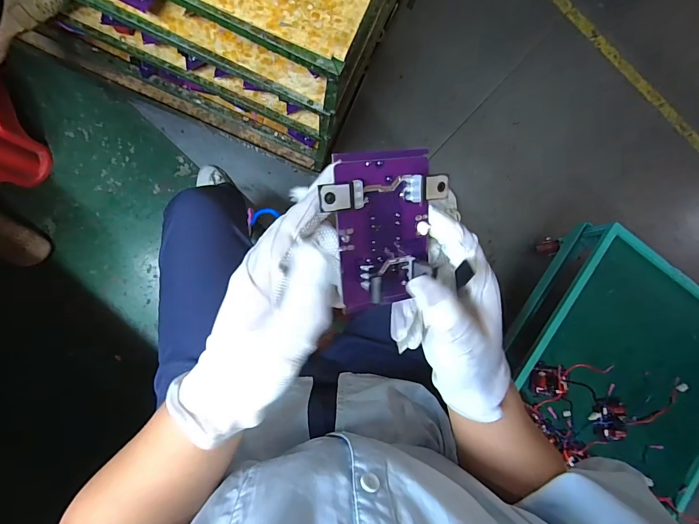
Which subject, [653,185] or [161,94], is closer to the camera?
[161,94]

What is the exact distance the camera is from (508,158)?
3.696 ft

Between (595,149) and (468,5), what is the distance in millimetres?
648

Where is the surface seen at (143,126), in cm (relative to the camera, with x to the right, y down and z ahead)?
(-58.1, -38.2, 100.3)

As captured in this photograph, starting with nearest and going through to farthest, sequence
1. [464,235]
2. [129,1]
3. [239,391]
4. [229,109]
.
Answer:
1. [239,391]
2. [464,235]
3. [129,1]
4. [229,109]

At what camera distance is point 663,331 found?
3.153 ft

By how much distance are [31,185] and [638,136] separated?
189.4 cm

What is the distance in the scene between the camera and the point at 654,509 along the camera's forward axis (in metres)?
0.262

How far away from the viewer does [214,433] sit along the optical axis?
19.7 cm

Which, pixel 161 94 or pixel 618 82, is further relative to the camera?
pixel 618 82

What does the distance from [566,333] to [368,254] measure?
87.8 cm

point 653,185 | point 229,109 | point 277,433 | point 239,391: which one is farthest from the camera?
point 653,185

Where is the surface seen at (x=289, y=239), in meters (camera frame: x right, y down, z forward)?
(-0.033, -0.012, 0.195)

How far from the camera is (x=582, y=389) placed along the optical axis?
0.771 metres

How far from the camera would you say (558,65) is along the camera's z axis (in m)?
1.128

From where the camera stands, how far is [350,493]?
22.3cm

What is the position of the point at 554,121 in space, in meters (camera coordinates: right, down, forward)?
(0.682, -0.467, 1.180)

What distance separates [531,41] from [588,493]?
1.310m

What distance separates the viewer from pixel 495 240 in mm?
1116

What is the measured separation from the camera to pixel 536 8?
1.150 metres

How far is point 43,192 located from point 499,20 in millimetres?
1447

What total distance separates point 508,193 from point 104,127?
1.201 meters

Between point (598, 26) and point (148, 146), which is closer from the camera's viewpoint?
point (148, 146)
